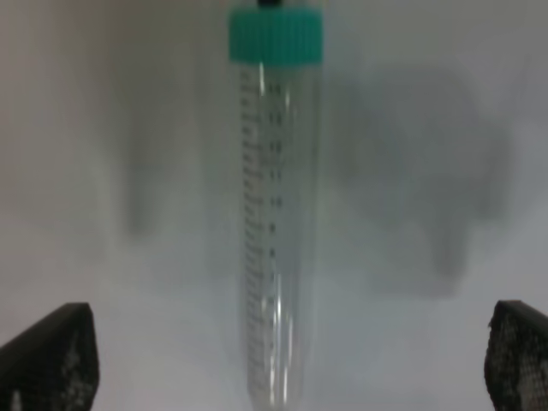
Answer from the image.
sideways and up-down fingertip shift to the test tube near (276, 215) (cm):
0 left, 2 up
